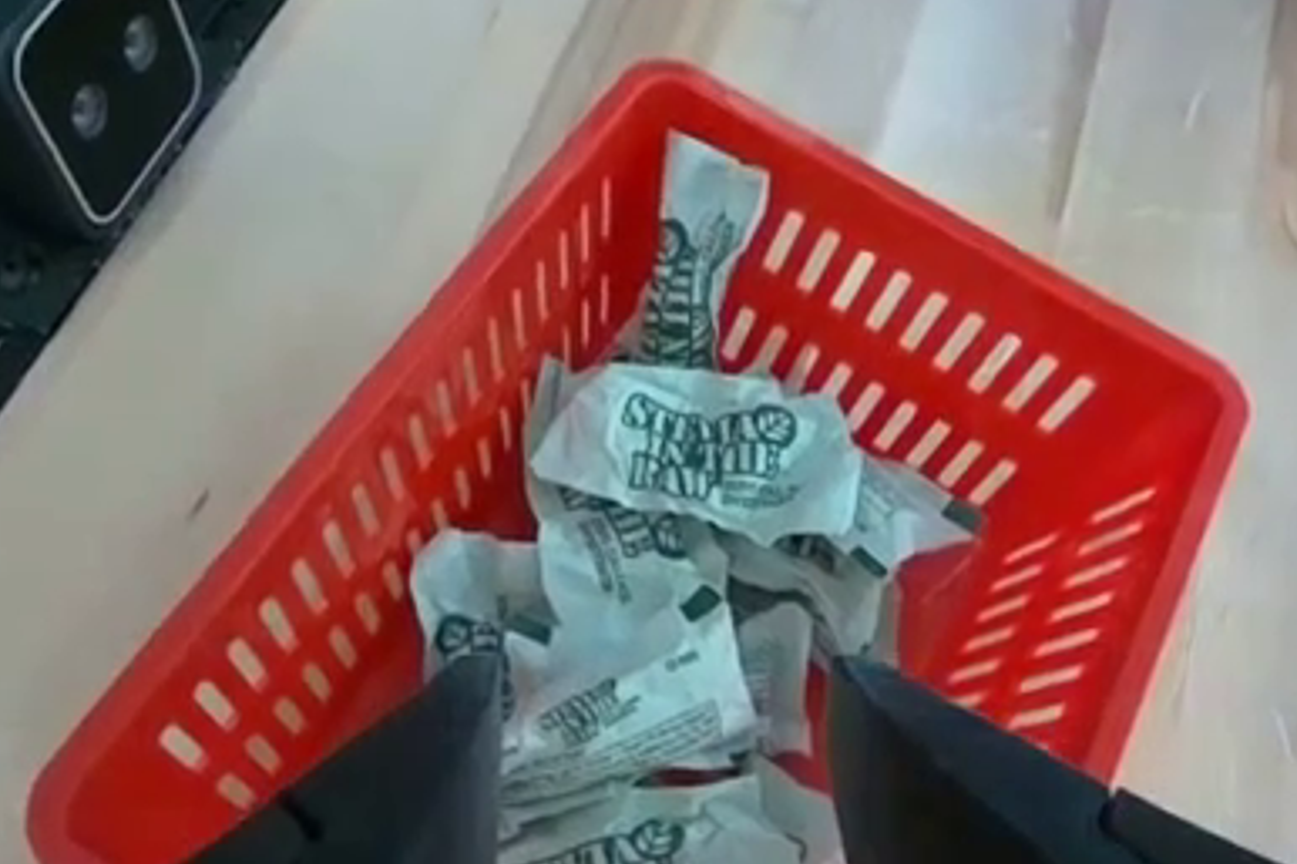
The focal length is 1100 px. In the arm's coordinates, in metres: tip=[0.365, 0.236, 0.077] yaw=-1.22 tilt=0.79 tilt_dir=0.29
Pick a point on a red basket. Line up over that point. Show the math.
Red basket: pixel (1006, 381)
Spot straight below the gripper: (634, 819)
Gap right in the picture ≈ 0.065 m
Gap up in the picture ≈ 0.074 m
Picture right, in the arm's axes = (cos(yaw), sin(yaw)) = (cos(-1.22), sin(-1.22)) = (0.344, -0.939)
Picture up, in the arm's axes = (-sin(yaw), cos(yaw)) = (0.939, 0.344)
Move = gap right · picture right + gap up · picture up = 0.065 · (0.344, -0.939) + 0.074 · (0.939, 0.344) = (0.092, -0.036) m
Goal = tip + move = (0.365, 0.236) + (0.092, -0.036) = (0.457, 0.200) m
Distance to move = √(0.092² + (-0.036)²) = 0.099 m
Lined up to begin with (within 0.02 m)? 0.099 ≥ 0.02, so no
